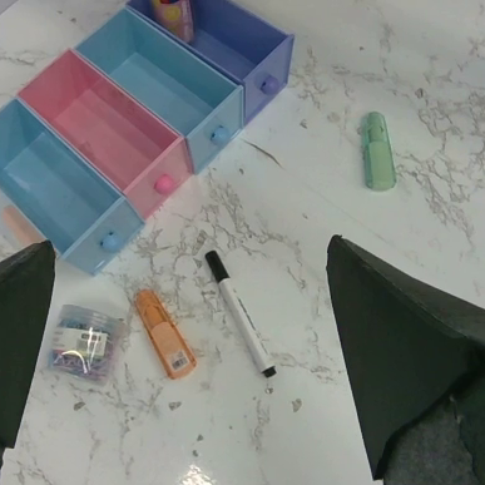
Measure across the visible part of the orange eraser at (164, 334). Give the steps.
Real size ≈ 8.4 cm
Edges: (142, 290), (185, 374)
Size in pixels = √((185 - 142)² + (374 - 290)²) = 94 px
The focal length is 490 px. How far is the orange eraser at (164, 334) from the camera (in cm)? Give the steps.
Depth = focal length · real size / size in pixels = 490 · 8.4 / 94 = 43.8 cm
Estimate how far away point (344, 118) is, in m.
0.516
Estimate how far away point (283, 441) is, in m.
0.403
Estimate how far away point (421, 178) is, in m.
0.480
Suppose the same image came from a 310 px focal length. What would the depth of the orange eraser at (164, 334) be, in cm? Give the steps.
Depth = focal length · real size / size in pixels = 310 · 8.4 / 94 = 27.7 cm
